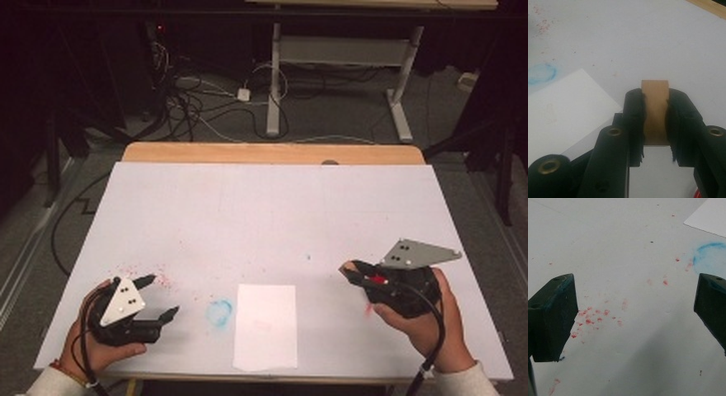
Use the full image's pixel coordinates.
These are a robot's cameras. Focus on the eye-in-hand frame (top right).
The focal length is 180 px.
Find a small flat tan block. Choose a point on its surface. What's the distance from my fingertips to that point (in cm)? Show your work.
Where the fingertips would meet: at (654, 109), depth ≈ 11.2 cm
Small flat tan block: at (655, 109), depth ≈ 10.2 cm
Forward = object depth − fingertip depth = 10.2 − 11.2 = -1.0 cm
Right of the fingertips ≈ 0.0 cm
Down from the fingertips ≈ -0.1 cm
Distance = √(forward² + right² + down²) = √((-1.0)² + 0.0² + (-0.1)²) = 1.0 cm
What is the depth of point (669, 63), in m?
0.313
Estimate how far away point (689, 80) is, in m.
0.292
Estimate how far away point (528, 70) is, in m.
0.291
